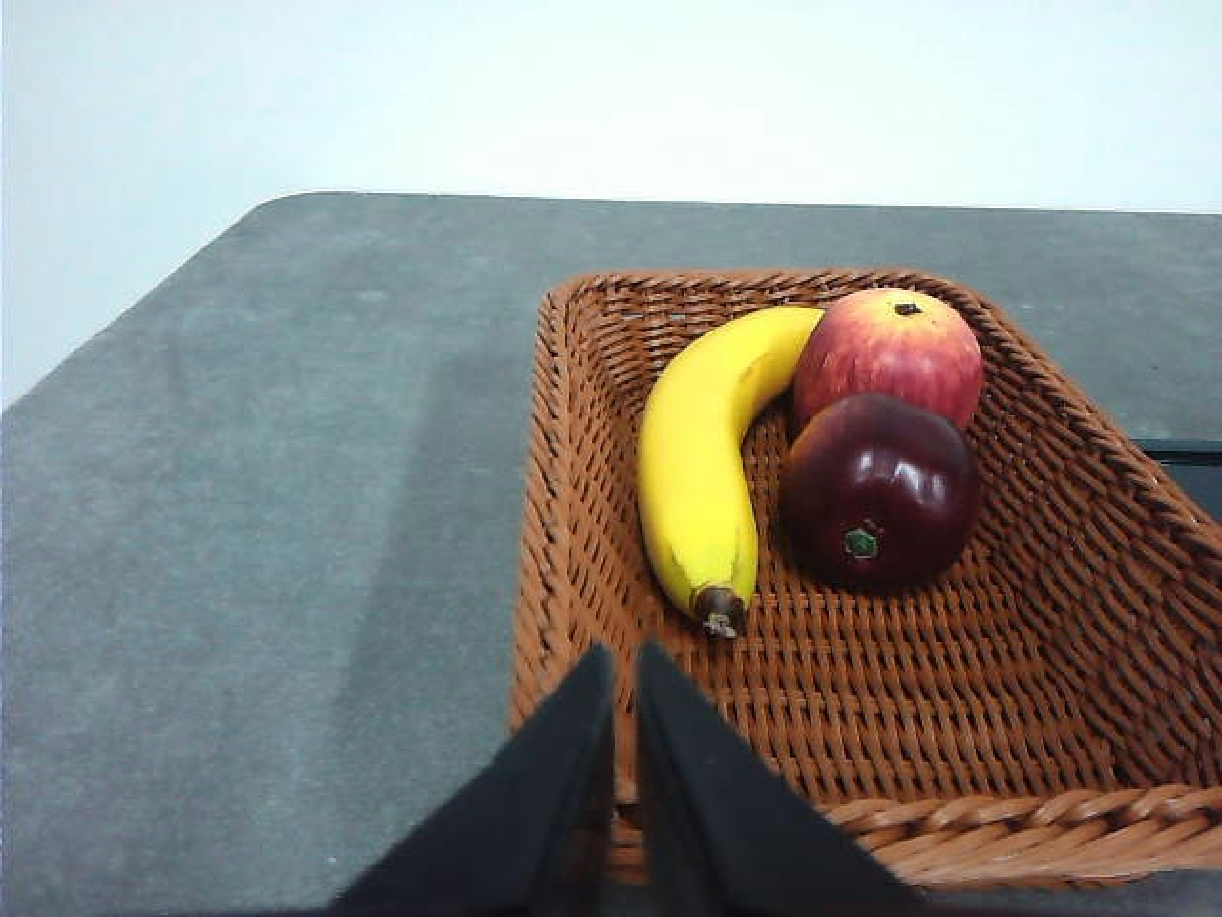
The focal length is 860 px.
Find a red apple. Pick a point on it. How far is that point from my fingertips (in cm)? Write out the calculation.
Where the fingertips would meet: at (632, 668), depth ≈ 12.3 cm
Red apple: at (892, 342), depth ≈ 31.7 cm
Ahead = object depth - fingertip depth = 31.7 - 12.3 = 19.4 cm
Right of the fingertips ≈ 9.6 cm
Down from the fingertips ≈ -7.2 cm
Total distance = √(ahead² + right² + down²) = √(19.4² + 9.6² + (-7.2)²) = 22.8 cm
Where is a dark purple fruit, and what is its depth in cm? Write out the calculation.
Location: (881, 482)
Opposite edges: (788, 463), (971, 524)
Span in pixels = √((971 - 788)² + (524 - 463)²) = 193 px
Real span ≈ 6.0 cm
Distance from the camera = focal length · real span / span in pixels = 860 · 6.0 / 193 = 26.7 cm
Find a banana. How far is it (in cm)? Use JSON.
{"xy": [694, 497], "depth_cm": 27.4}
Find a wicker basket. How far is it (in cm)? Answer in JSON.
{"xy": [1007, 721], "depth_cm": 25.1}
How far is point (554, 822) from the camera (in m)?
0.08
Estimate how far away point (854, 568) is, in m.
0.28
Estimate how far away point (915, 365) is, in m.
0.31
